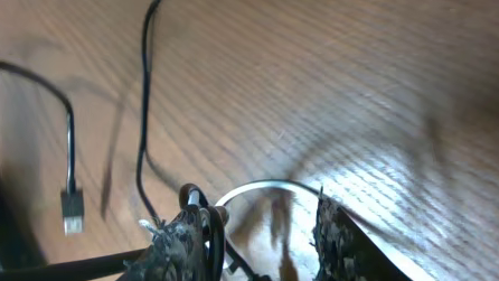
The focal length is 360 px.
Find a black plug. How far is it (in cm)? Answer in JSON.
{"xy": [72, 199], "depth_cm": 29.1}
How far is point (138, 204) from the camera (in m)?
0.242
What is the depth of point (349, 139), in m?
0.151
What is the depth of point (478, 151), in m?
0.123
